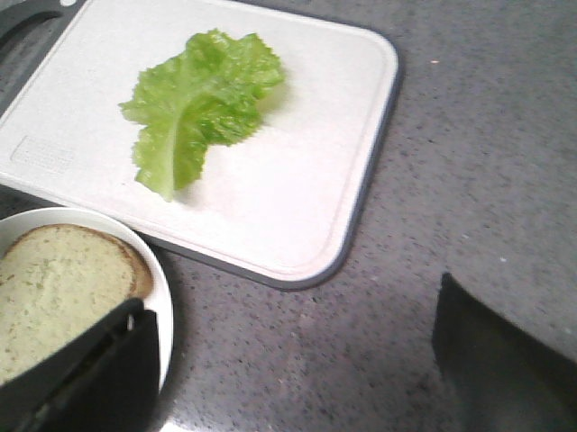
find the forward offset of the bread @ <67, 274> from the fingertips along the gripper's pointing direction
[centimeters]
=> About 16.0 cm
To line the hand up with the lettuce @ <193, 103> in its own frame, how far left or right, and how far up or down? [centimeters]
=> Left: 7.8 cm and up: 2.4 cm
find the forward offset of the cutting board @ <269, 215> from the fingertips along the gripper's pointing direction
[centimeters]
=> About 20.1 cm
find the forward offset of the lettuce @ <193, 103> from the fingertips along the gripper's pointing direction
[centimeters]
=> About 25.7 cm
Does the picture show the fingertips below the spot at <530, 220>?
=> Yes
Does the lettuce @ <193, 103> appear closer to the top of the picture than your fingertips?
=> Yes
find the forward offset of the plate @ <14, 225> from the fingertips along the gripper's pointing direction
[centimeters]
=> About 19.2 cm
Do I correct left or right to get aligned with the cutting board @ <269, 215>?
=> Left
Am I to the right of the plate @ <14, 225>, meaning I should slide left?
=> Yes
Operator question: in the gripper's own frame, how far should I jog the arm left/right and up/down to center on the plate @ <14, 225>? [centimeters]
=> Left: 19.6 cm and down: 5.3 cm
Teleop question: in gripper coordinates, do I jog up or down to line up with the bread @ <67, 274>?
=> Down
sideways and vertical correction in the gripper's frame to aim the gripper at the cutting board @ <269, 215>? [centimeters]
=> Left: 1.7 cm and down: 4.9 cm
